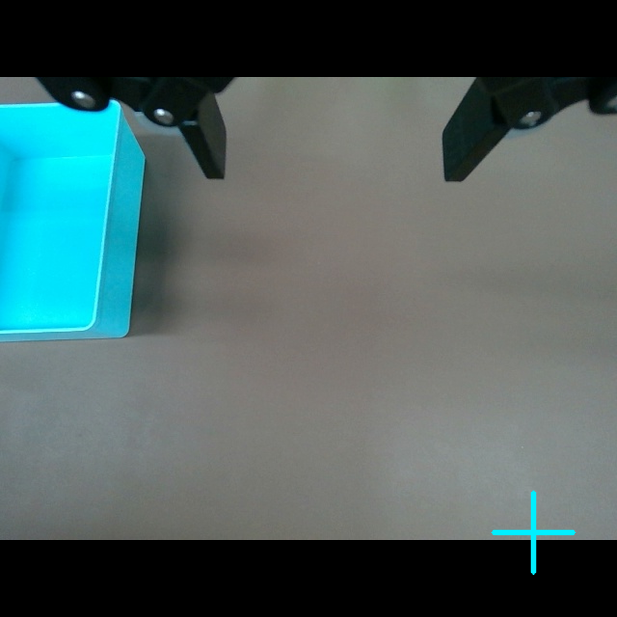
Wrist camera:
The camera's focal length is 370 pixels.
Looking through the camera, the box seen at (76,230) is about 22.3 in away.
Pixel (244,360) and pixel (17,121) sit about 18.6 in from each other.
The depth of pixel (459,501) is 18.2 in.
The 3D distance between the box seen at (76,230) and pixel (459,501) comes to 26.0 in.
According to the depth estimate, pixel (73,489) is 18.8 in from the camera.
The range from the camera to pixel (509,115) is 4.2 in.
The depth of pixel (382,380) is 19.8 in.
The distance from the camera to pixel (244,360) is 20.2 in.
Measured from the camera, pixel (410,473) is 18.6 in away.
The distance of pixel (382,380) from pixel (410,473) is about 4.8 in.
